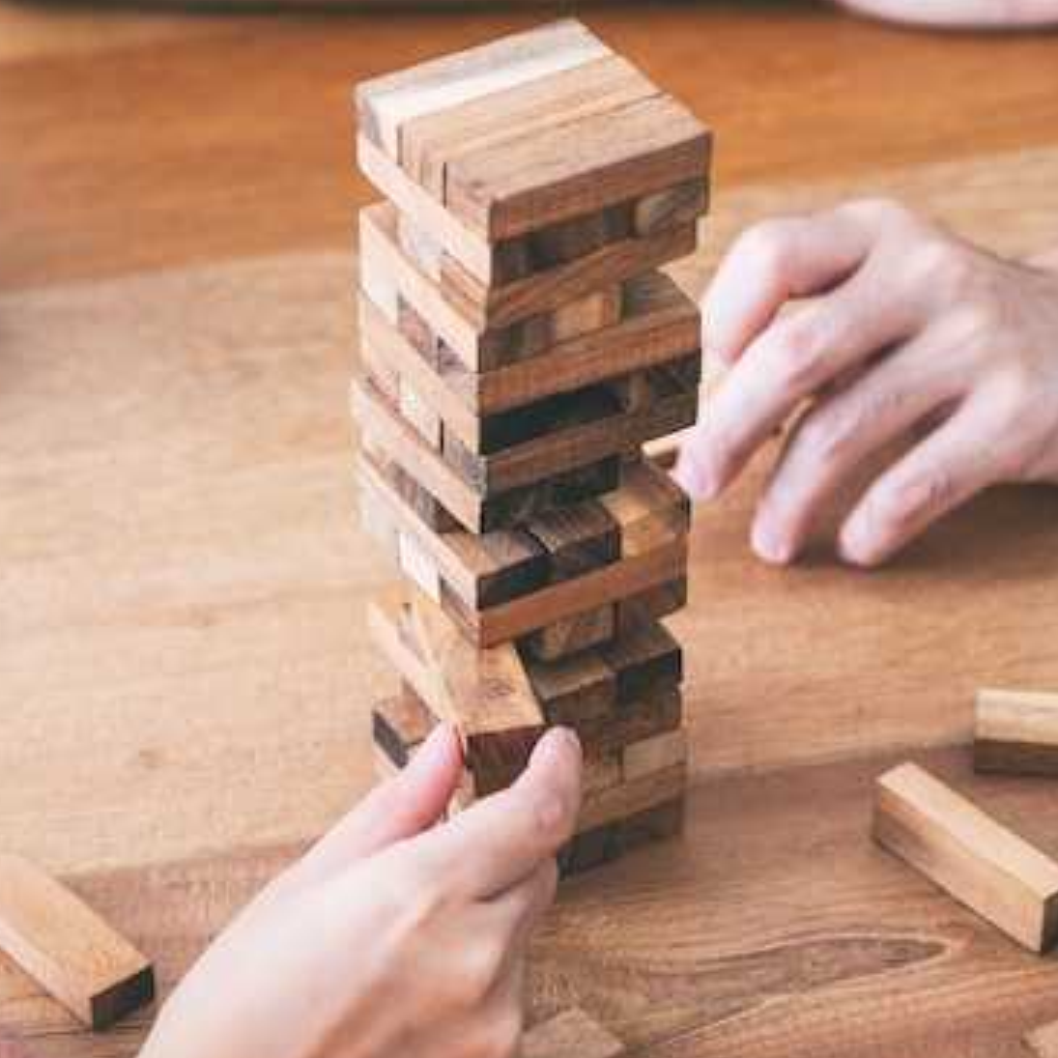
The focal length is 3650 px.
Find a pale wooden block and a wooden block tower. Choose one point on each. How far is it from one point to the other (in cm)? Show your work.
Pale wooden block: pixel (471, 76), depth ≈ 99.7 cm
Wooden block tower: pixel (531, 415), depth ≈ 101.0 cm
Gap across the image ≈ 9.3 cm
Depth gap = 101.0 - 99.7 = 1.3 cm
Distance = sqrt(gap across the image^2 + depth gap^2) = sqrt(9.3^2 + 1.3^2) = 9.4 cm
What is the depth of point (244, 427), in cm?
125.6
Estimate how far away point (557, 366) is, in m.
0.998
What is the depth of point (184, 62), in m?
1.447
